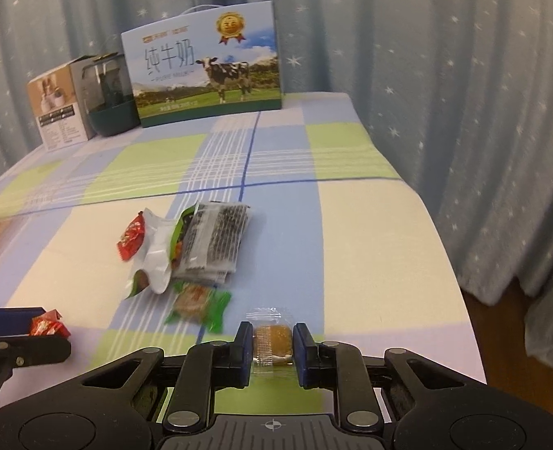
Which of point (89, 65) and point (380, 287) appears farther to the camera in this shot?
point (89, 65)

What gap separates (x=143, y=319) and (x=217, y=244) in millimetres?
76

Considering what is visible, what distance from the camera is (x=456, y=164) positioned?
84.2 centimetres

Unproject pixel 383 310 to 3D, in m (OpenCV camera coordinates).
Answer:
(0.069, 0.053, 0.183)

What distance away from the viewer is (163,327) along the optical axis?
18.6cm

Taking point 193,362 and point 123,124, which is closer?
point 193,362

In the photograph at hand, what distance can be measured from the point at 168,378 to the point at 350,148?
34.2 centimetres

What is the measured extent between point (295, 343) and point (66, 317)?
0.194 metres

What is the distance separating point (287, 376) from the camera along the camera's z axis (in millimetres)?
153

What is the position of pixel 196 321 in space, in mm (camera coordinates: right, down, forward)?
(-52, 61, 187)

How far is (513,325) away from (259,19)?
1.319 m

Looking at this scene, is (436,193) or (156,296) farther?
(436,193)

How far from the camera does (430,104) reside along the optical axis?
0.669 metres

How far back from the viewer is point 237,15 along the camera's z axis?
1.395 feet

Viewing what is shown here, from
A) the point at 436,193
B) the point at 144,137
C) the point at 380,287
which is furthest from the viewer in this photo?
the point at 436,193

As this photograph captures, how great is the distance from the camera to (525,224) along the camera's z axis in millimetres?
763

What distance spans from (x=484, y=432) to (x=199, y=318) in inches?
6.73

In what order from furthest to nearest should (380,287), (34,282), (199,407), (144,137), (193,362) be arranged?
(144,137) → (34,282) → (380,287) → (193,362) → (199,407)

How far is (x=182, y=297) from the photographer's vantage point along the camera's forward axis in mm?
187

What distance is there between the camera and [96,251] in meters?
0.256

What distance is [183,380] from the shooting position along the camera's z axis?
0.068 metres

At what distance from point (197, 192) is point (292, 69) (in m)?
0.503

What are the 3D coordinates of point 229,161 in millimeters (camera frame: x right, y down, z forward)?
(-57, -77, 364)
